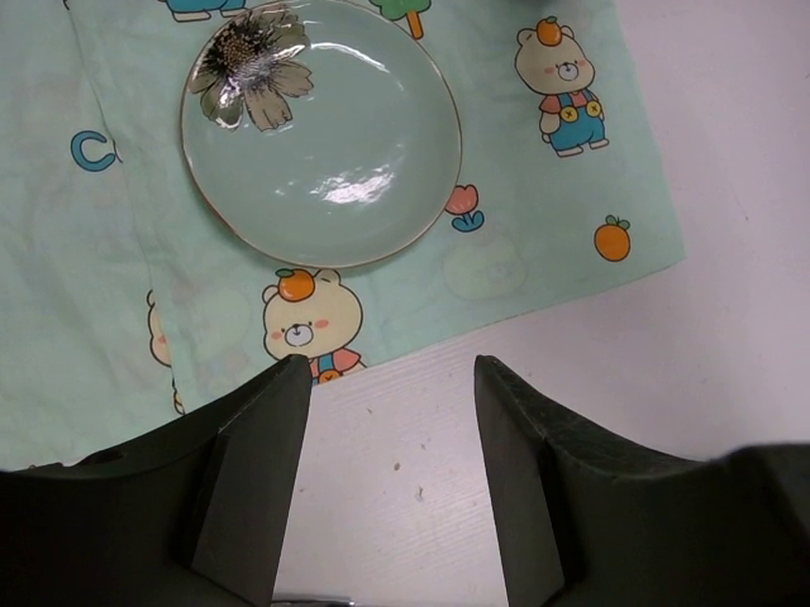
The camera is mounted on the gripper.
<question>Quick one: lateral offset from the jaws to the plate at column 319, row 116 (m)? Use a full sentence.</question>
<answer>Compared with the fingertips, the plate at column 319, row 116 sits off to the side by 0.059 m to the left.</answer>
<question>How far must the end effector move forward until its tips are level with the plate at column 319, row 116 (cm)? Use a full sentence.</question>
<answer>The fingertips would draw level with the plate at column 319, row 116 after a forward move of 26.0 cm.</answer>
